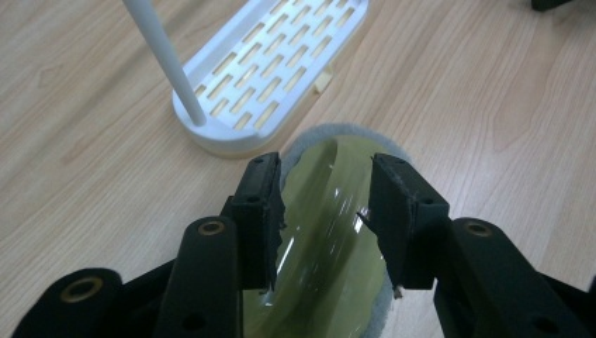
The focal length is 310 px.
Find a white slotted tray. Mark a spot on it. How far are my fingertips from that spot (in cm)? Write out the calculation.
Where the fingertips would meet: pixel (324, 189), depth: about 11.4 cm
White slotted tray: pixel (257, 66), depth: about 20.3 cm
Forward = object depth - fingertip depth = 20.3 - 11.4 = 8.9 cm
Right of the fingertips: about -3.6 cm
Down from the fingertips: about -7.6 cm
Distance = sqrt(forward^2 + right^2 + down^2) = sqrt(8.9^2 + (-3.6)^2 + (-7.6)^2) = 12.2 cm
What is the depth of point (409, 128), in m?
0.201
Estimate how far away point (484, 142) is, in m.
0.199
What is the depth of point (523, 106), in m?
0.209
